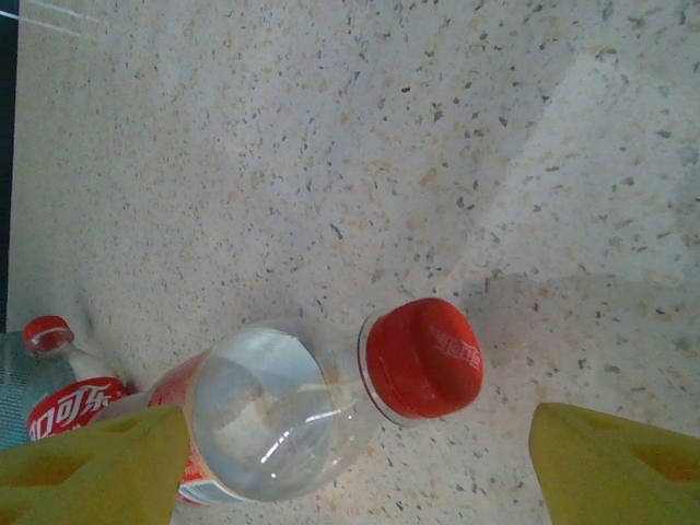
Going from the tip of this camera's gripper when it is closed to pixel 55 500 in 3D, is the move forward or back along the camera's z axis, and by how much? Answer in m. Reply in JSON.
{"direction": "back", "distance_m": 0.036}

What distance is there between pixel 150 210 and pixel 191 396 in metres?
0.171

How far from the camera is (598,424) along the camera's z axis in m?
0.078

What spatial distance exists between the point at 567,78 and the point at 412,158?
1.99 inches

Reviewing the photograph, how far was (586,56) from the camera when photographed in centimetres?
10.8

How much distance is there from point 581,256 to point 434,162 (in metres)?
0.053

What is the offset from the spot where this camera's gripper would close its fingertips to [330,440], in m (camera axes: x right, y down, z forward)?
(-0.008, 0.018, 0.036)

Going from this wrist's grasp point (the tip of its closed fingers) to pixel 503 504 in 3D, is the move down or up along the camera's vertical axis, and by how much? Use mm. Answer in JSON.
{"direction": "down", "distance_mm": 41}

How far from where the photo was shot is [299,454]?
12.7 centimetres

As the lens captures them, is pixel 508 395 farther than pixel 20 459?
Yes

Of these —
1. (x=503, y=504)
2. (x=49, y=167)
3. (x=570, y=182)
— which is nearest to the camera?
(x=570, y=182)

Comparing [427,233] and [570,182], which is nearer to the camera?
[570,182]

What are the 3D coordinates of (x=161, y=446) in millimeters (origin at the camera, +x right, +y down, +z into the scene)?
(-37, 35, 82)

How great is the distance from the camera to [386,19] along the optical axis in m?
0.146

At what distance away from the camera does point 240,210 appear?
0.690ft

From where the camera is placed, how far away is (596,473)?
6.9 cm

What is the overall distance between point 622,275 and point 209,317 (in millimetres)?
200

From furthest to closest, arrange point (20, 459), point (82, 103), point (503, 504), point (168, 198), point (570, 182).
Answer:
point (82, 103), point (168, 198), point (503, 504), point (570, 182), point (20, 459)

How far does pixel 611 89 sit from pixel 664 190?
2.8 centimetres

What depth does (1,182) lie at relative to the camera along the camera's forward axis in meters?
0.482

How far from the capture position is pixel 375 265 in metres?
0.160

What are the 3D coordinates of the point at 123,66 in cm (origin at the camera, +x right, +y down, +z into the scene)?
(-15.0, -13.2, 27.8)

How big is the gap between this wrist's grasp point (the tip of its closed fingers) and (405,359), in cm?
1.9

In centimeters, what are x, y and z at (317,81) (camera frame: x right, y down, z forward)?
(-1.3, -7.3, 16.9)

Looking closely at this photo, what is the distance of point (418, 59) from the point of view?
0.140 metres

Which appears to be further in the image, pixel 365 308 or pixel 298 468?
pixel 365 308

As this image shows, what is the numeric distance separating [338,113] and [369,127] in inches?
0.65
